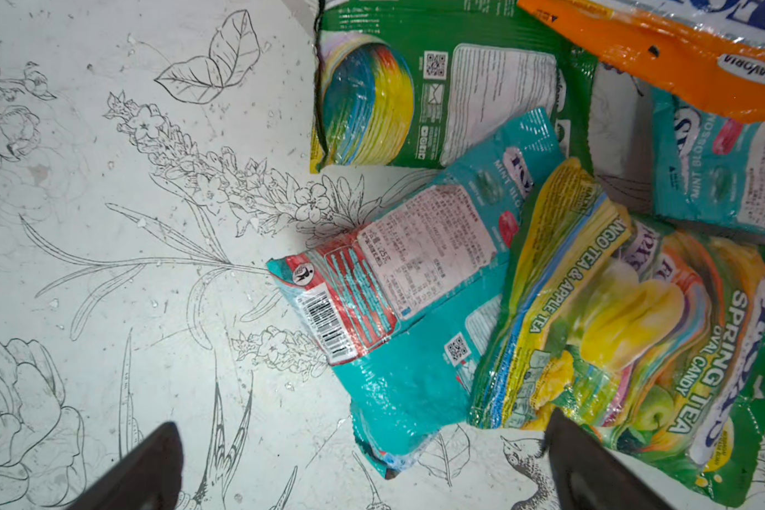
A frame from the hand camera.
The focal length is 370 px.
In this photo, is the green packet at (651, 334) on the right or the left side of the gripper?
Right
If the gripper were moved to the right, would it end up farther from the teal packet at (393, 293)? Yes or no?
No
